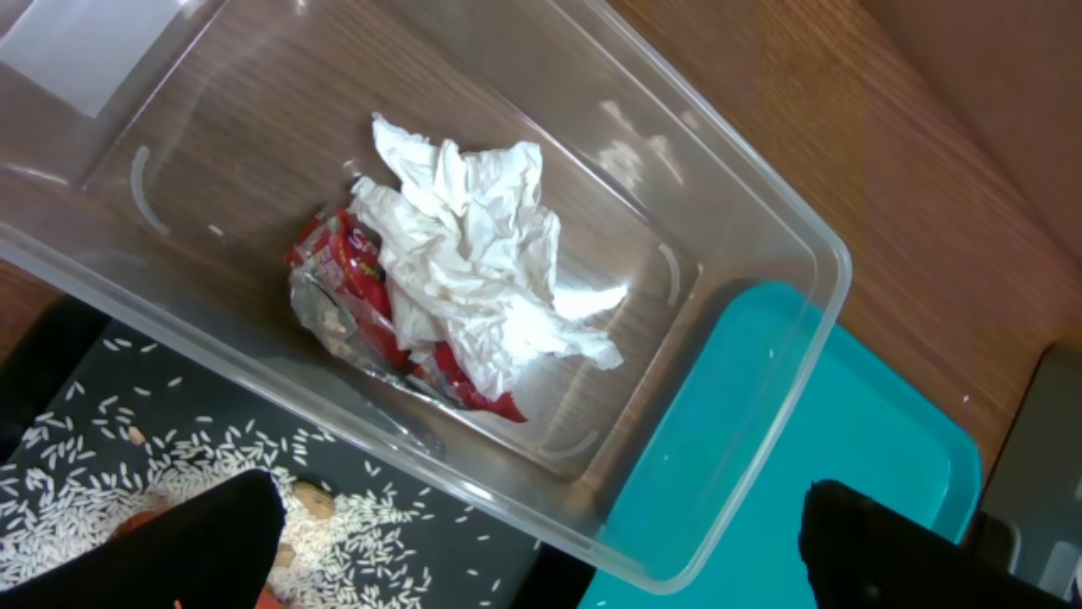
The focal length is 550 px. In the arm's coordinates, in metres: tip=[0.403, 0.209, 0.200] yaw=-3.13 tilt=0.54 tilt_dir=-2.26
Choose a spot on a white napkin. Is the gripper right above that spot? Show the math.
White napkin: pixel (467, 229)
Where the gripper would land: (403, 361)
Gap right in the image ≈ 0.030 m
Gap up in the image ≈ 0.064 m
Image right, in the arm's axes = (cos(yaw), sin(yaw)) = (cos(-3.13), sin(-3.13)) = (-1.000, -0.012)
Image up, in the arm's axes = (-sin(yaw), cos(yaw)) = (0.012, -1.000)
Move = gap right · image right + gap up · image up = 0.030 · (-1.000, -0.012) + 0.064 · (0.012, -1.000) = (-0.029, -0.064) m
Goal = tip + move = (0.403, 0.209) + (-0.029, -0.064) = (0.374, 0.145) m
Distance to move = √((-0.029)² + (-0.064)²) = 0.070 m
Lined up (within 0.02 m)? 0.070 ≥ 0.02, so no
